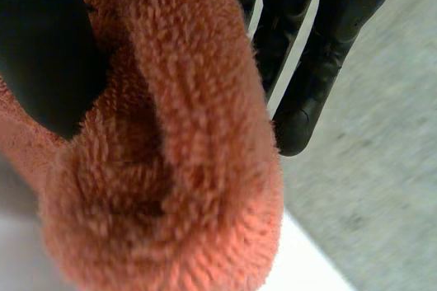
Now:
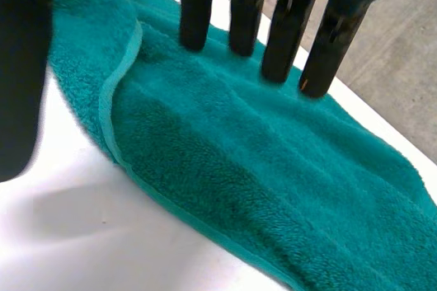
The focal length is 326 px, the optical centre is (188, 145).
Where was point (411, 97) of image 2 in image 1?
[299, 176]
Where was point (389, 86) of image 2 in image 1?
[280, 162]
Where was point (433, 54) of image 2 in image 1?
[319, 134]
